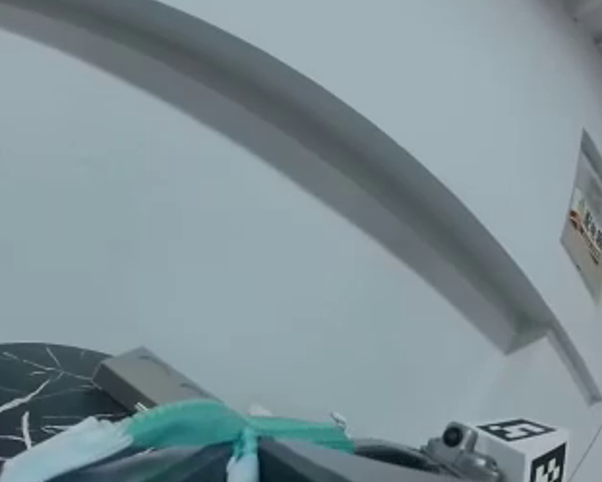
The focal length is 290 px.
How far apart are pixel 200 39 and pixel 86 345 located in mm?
824

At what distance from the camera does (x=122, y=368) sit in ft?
1.39

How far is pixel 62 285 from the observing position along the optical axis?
22.30 inches

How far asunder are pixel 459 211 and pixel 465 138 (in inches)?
7.40

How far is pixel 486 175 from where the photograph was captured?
747 millimetres

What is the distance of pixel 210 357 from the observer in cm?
65.0

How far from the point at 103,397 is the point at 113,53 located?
890 mm

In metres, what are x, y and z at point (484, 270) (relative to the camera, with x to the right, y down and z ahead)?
(0.588, 0.073, 0.897)

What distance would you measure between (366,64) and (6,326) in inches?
44.32

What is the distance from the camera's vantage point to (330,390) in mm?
731

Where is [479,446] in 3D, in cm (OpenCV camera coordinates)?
(14.7, 14.8, 18.4)

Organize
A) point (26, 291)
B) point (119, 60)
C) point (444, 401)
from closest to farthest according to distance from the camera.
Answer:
point (26, 291) → point (119, 60) → point (444, 401)

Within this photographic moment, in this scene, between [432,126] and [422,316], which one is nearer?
[432,126]

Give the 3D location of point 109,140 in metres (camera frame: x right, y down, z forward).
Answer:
(-0.471, -0.280, 0.645)

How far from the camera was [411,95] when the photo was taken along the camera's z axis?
702 millimetres

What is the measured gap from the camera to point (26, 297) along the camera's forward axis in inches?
20.92

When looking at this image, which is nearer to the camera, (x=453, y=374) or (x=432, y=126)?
(x=432, y=126)

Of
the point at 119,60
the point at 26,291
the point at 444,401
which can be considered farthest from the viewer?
the point at 444,401

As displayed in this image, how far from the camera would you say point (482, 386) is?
0.90 m

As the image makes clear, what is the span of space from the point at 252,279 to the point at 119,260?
33.5 centimetres

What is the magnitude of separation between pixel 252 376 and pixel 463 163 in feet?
2.47

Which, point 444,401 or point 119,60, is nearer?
point 119,60

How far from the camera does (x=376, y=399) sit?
0.77 metres
